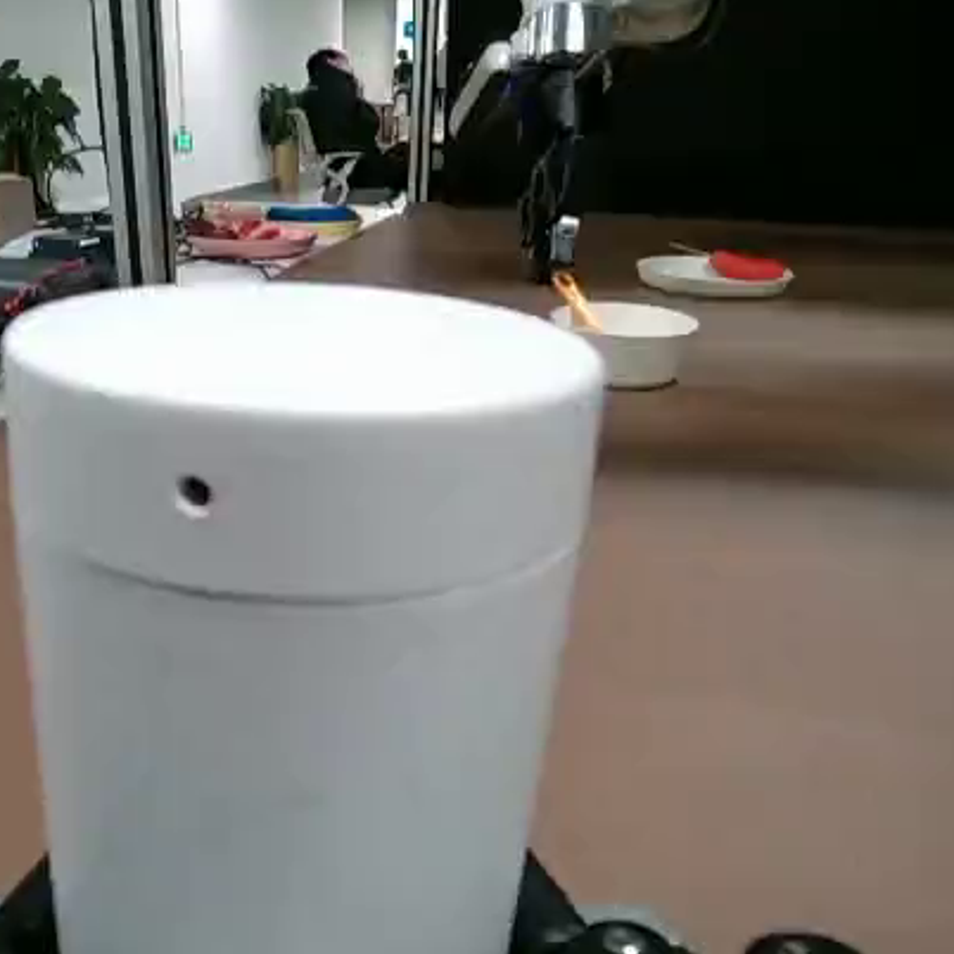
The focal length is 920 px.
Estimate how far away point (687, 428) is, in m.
0.66
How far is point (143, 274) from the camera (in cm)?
79.0
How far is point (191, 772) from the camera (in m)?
0.08
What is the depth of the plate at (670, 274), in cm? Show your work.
Real size ≈ 17.3 cm
Opposite edges: (638, 268), (787, 287)
Apparent size = √((787 − 638)² + (287 − 268)²) = 150 px
Distance = focal length × real size ÷ apparent size = 920 × 17.3 ÷ 150 = 106.1 cm
